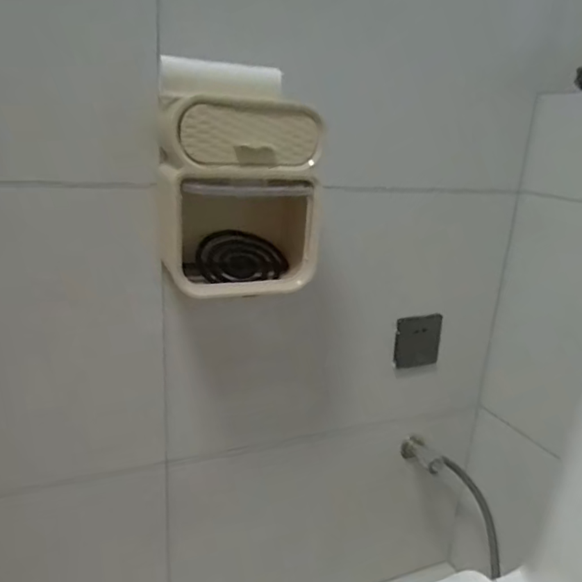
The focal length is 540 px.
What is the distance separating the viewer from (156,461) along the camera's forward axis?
0.790 metres

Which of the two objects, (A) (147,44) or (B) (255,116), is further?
(B) (255,116)

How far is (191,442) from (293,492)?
0.661 ft

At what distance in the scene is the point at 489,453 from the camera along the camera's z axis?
100.6cm

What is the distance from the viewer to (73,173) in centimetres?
77.6

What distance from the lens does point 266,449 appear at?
867 millimetres

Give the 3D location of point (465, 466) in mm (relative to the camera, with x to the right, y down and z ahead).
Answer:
(336, 338, 1018)

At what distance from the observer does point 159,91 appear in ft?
1.956

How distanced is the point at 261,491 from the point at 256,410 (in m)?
0.137

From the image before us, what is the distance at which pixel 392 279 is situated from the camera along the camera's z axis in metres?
0.851

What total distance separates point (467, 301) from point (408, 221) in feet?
0.654

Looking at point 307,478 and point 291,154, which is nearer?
point 291,154

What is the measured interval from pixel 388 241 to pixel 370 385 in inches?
10.11

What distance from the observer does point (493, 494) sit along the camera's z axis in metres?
1.004

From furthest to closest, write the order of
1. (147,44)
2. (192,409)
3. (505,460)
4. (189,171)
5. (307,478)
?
(505,460) → (307,478) → (192,409) → (189,171) → (147,44)

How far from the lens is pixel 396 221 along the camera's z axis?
2.636 ft

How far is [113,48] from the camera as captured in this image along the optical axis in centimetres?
49.0

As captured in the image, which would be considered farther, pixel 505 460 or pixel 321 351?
pixel 505 460

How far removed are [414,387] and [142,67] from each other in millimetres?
673

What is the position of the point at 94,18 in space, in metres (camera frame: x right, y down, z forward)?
(-0.153, -0.212, 0.430)

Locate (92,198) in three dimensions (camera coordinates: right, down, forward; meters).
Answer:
(-0.233, -0.107, 0.641)

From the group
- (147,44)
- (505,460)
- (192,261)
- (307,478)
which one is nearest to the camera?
(147,44)

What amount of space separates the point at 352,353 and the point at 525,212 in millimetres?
355
